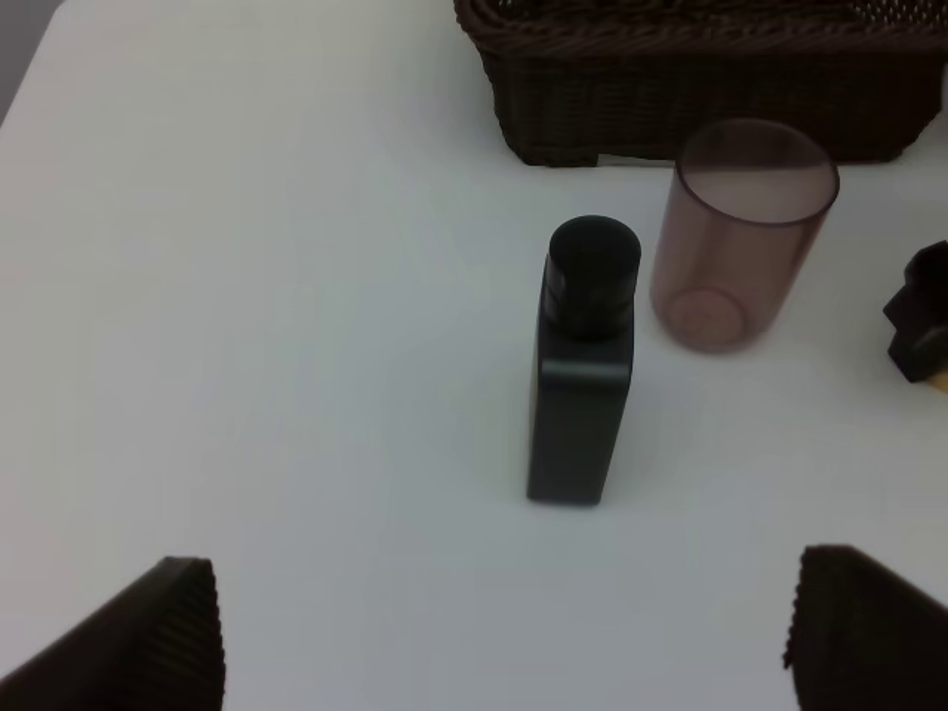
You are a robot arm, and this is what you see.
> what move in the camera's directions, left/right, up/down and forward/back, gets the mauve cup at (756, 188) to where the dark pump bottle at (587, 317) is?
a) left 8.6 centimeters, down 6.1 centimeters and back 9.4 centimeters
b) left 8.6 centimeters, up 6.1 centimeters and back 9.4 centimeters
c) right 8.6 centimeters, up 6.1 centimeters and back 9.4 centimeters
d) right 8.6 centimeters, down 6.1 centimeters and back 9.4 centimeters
a
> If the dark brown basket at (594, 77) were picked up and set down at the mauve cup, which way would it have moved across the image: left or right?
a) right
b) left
a
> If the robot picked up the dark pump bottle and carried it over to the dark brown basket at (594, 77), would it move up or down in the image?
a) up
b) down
a
